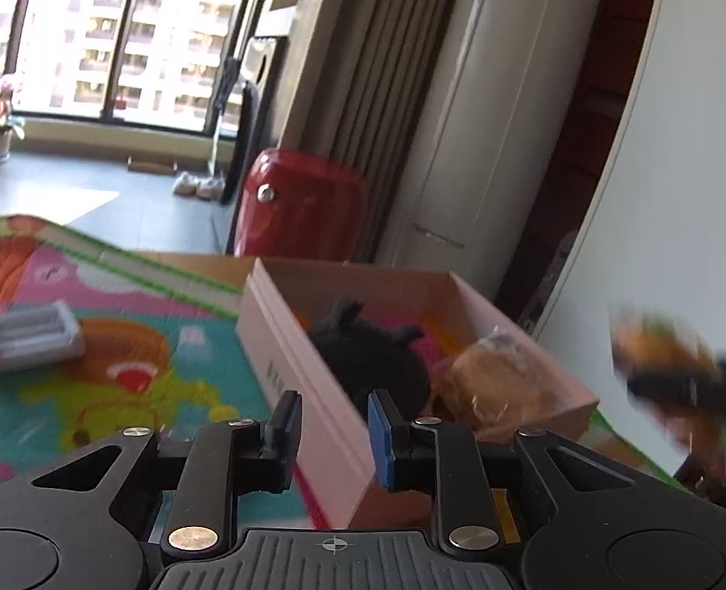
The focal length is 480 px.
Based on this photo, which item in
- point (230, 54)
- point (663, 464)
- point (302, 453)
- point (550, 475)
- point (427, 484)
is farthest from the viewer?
point (230, 54)

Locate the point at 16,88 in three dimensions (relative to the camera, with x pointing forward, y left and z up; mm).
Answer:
(1927, 1885, 1136)

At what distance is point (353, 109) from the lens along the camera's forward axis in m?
1.096

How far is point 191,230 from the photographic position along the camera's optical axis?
6.087 ft

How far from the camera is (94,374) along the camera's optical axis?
0.268 metres

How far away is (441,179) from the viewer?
1.047 meters

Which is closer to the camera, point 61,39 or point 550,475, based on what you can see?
point 550,475

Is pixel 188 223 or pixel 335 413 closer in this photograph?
pixel 335 413

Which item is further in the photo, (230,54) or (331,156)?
(230,54)

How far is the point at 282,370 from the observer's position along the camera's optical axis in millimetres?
281

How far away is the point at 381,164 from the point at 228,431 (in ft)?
3.731

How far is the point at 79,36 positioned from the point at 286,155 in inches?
85.89

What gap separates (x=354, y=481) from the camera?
0.213 meters

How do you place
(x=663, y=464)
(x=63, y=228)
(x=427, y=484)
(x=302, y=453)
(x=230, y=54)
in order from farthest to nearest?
1. (x=230, y=54)
2. (x=663, y=464)
3. (x=63, y=228)
4. (x=302, y=453)
5. (x=427, y=484)

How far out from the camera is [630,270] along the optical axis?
2.555 feet

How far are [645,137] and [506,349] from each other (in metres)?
0.667

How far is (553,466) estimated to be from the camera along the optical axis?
83mm

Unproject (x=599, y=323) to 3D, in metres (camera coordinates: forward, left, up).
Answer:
(0.838, -0.455, -0.055)

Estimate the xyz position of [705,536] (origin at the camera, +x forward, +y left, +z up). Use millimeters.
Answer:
(52, -54, -37)

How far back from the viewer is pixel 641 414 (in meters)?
0.731

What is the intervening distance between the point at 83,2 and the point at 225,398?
281.7cm

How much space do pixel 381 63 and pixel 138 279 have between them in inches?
35.39

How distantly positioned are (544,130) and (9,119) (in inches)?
101.44
